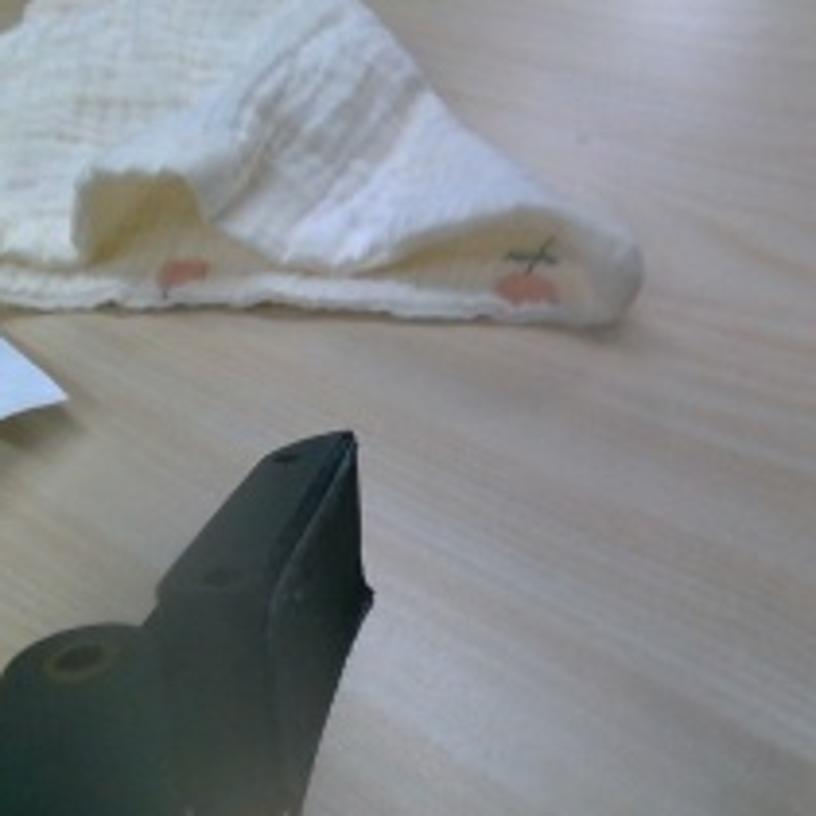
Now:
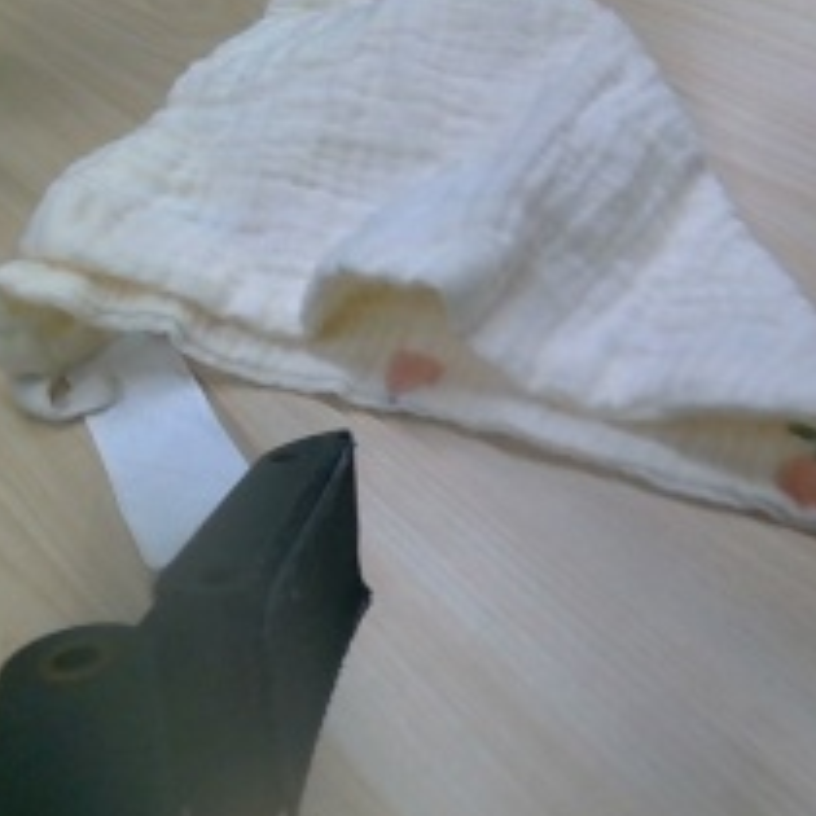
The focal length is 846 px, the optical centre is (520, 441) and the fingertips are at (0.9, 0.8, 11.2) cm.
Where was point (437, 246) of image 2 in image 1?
[179, 146]
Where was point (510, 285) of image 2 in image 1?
[255, 180]
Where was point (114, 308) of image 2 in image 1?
out of view
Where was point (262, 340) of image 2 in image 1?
[41, 272]
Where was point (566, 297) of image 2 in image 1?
[309, 189]
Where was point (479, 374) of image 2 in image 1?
[241, 262]
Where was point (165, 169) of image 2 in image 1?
out of view
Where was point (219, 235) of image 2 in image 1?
out of view
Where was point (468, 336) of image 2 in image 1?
[219, 220]
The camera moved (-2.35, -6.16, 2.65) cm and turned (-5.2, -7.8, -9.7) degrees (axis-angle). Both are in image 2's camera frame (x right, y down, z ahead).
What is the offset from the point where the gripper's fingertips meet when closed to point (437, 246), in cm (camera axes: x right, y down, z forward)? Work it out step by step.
In image 1: (179, 146)
Lens distortion: small
Without the rotation = (179, 146) rotated by (5.2, 7.8, 9.7) degrees = (356, 27)
Shift in y = 27 − 246 = -219 px
Pixels from centre = 27 − 441 = -414 px
Depth = (focal length × move down − pixels from centre × move ahead) ÷ shift = (846 × (-6.16) − (-414) × 2.65) ÷ (-219) = (-5211.36 − (-1097.1)) ÷ (-219) = -4114.26 ÷ (-219) = 18.8 cm
Right of the camera = (x − centre x) × depth ÷ focal length = (437 − 520) × 18.8 ÷ 846 = -1.8 cm
Down from the camera = (y − centre y) × depth ÷ focal length = (246 − 441) × 18.8 ÷ 846 = -4.3 cm
Offset = (right, down, depth) − fingertips = (-1.8, -4.3, 18.8) − (0.9, 0.8, 11.2) = (-2.7, -5.1, 7.6) cm
If I closed now, would that point be between the fingertips? no
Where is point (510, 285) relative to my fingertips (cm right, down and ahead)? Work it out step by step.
In image 1: (255, 180)
Lens distortion: small
Without the rotation = (255, 180) rotated by (5.2, 7.8, 9.7) degrees = (424, 71)
Shift in y = 71 − 285 = -214 px
Pixels from centre = 71 − 441 = -370 px
Depth = (focal length × move down − pixels from centre × move ahead) ÷ shift = (846 × (-6.16) − (-370) × 2.65) ÷ (-214) = (-5211.36 − (-980.5)) ÷ (-214) = -4230.86 ÷ (-214) = 19.8 cm
Right of the camera = (x − centre x) × depth ÷ focal length = (510 − 520) × 19.8 ÷ 846 = -0.2 cm
Down from the camera = (y − centre y) × depth ÷ focal length = (285 − 441) × 19.8 ÷ 846 = -3.7 cm
Offset = (right, down, depth) − fingertips = (-0.2, -3.7, 19.8) − (0.9, 0.8, 11.2) = (-1.1, -4.5, 8.6) cm
If I closed now, would that point be between the fingertips? no
